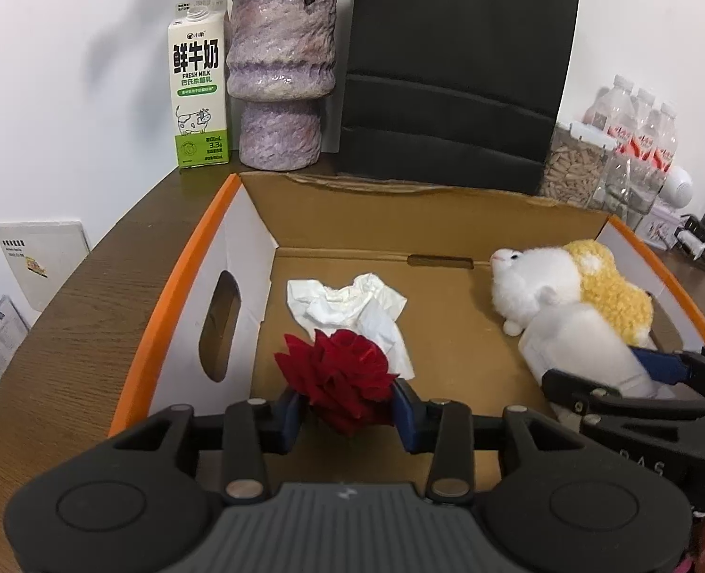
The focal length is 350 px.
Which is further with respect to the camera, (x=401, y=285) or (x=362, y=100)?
(x=362, y=100)

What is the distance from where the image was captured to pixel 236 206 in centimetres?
21.3

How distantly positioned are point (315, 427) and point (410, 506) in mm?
122

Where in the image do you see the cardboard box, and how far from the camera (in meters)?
(352, 211), 0.256 meters

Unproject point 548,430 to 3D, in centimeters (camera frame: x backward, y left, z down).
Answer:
(-7.9, -5.3, 3.9)

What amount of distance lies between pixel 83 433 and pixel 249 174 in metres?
0.20

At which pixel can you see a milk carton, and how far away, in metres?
(199, 88), 0.359 metres

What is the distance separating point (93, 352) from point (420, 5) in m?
0.43

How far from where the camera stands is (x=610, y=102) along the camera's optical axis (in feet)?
1.22

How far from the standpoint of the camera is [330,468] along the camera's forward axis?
0.15 m

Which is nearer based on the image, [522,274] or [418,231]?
[522,274]

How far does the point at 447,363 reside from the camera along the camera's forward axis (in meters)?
0.21

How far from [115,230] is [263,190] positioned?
19.0cm

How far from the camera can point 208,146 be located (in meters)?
0.41

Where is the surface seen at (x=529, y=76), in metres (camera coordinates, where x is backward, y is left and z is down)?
(-0.312, -0.201, -0.242)

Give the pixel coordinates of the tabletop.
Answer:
(93, 286)

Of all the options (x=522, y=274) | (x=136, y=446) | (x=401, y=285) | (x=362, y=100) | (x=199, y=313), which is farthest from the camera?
(x=362, y=100)

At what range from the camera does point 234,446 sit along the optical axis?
0.242ft

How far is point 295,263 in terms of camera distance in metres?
0.27

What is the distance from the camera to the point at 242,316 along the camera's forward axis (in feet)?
0.61
